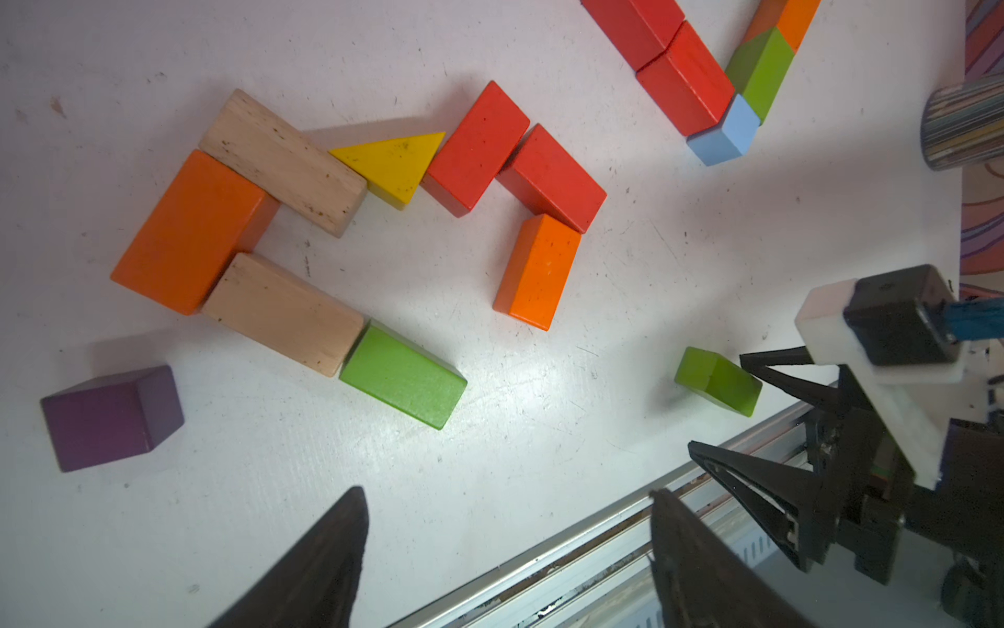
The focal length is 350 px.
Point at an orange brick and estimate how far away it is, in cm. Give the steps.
Location: (537, 271)
Opposite edges: (520, 320), (556, 219)
Apparent size = sqrt((556 - 520)^2 + (320 - 219)^2) = 107 px
Physical size: about 5.9 cm
Depth = focal length * physical size / apparent size = 350 * 5.9 / 107 = 19.3 cm
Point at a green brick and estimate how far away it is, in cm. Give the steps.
Location: (404, 374)
Opposite edges: (353, 348), (455, 407)
Apparent size = sqrt((455 - 353)^2 + (407 - 348)^2) = 118 px
Physical size: about 6.1 cm
Depth = focal length * physical size / apparent size = 350 * 6.1 / 118 = 18.1 cm
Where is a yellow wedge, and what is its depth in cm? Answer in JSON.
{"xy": [394, 165], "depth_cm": 17.0}
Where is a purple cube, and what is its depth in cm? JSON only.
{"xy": [108, 416], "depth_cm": 14.1}
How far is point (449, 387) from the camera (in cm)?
19.1
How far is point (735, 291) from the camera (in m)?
0.30
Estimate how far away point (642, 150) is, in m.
0.26
